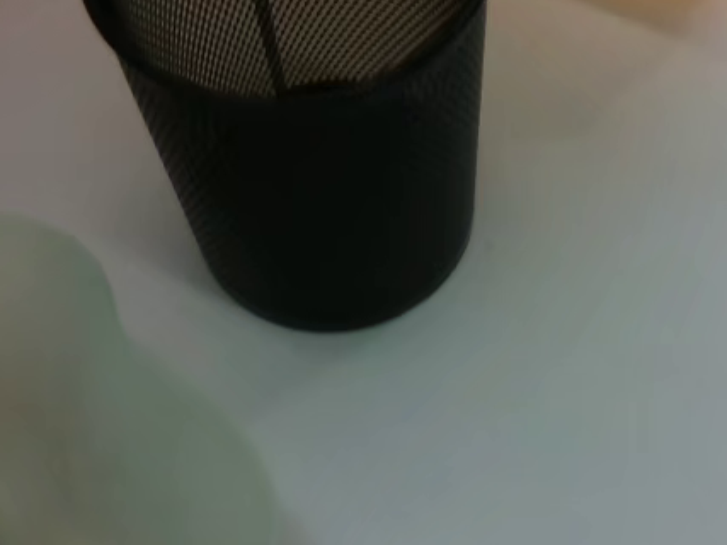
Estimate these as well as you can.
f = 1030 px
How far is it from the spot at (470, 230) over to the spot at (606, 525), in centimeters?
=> 8.9 cm
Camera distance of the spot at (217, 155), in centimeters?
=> 21.5 cm
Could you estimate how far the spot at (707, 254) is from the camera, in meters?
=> 0.288 m
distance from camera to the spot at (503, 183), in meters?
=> 0.304 m
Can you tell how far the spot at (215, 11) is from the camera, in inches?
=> 10.4 in
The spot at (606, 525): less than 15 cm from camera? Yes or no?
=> No
